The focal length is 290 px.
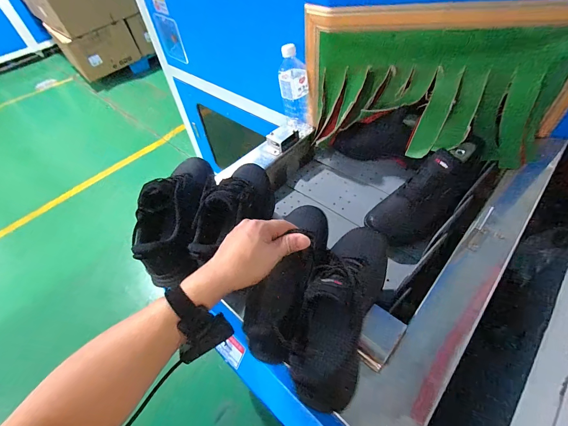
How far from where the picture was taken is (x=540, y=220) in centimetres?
130.3

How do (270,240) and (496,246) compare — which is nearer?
(270,240)

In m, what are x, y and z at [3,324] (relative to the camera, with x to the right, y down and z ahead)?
(-1.450, 0.576, 1.500)

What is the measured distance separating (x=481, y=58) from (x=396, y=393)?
0.669 metres

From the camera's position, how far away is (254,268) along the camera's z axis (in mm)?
369

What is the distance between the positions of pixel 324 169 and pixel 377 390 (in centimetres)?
55.0

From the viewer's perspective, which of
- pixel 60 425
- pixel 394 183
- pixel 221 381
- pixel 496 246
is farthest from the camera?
pixel 221 381

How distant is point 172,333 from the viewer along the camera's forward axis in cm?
33.2

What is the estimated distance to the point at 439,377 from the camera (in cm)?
40.8

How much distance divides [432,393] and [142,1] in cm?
151.9

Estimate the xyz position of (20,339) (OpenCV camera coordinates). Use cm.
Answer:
(-138.6, 66.5, 152.5)

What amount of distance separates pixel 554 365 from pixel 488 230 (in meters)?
0.229

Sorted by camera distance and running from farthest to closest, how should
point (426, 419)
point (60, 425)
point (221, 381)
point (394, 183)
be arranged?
point (221, 381) > point (394, 183) > point (426, 419) > point (60, 425)

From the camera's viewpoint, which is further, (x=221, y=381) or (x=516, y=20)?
(x=221, y=381)

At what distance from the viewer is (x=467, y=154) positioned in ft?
1.920

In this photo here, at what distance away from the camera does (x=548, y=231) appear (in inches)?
49.39

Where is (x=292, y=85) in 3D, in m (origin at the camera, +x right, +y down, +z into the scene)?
(0.020, -0.305, 0.695)

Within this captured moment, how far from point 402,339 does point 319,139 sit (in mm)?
518

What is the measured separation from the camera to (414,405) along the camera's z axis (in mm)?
386

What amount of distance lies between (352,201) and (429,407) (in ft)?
1.423

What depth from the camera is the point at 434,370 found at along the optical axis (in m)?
0.412

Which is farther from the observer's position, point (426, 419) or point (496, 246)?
point (496, 246)

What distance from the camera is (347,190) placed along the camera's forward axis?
2.416 ft
